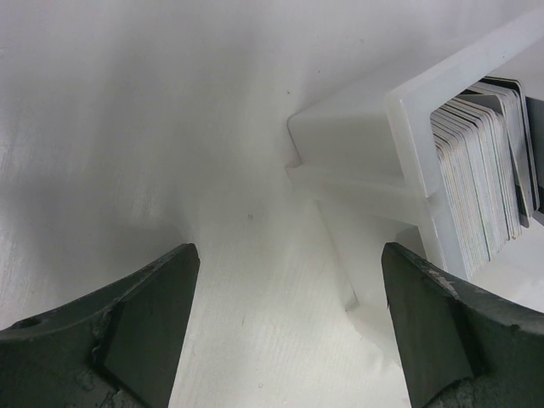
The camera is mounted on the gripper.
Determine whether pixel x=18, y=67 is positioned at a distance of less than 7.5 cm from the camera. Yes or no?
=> no
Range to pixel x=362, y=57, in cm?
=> 18.0 cm
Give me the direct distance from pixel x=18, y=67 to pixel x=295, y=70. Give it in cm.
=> 10.1 cm
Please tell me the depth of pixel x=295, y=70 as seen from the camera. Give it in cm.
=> 16.3 cm
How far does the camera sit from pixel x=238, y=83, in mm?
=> 152 mm
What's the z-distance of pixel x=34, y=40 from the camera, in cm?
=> 11.8 cm
